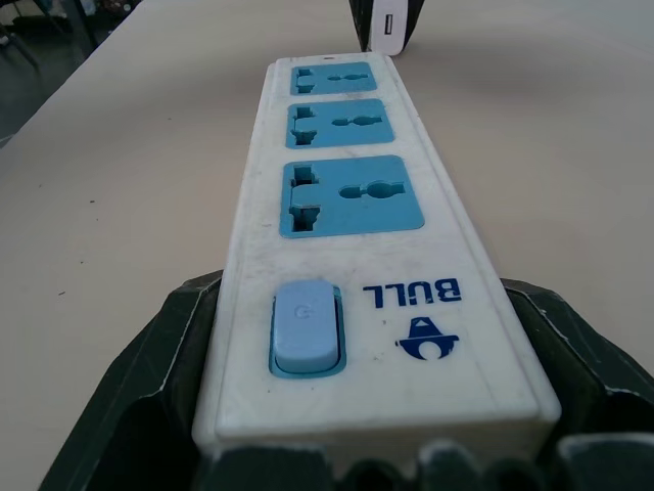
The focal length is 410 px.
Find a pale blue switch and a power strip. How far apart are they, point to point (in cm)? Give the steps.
Pale blue switch: at (305, 324), depth ≈ 6.8 cm
Power strip: at (369, 340), depth ≈ 6.9 cm
Offset across the image ≈ 1.1 cm
Depth offset = 6.9 − 6.8 = 0.1 cm
Straight-line distance = √(offset across the image² + depth offset²) = √(1.1² + 0.1²) = 1.1 cm
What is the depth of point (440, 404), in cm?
6.1
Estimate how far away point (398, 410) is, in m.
0.06
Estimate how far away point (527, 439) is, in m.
0.06
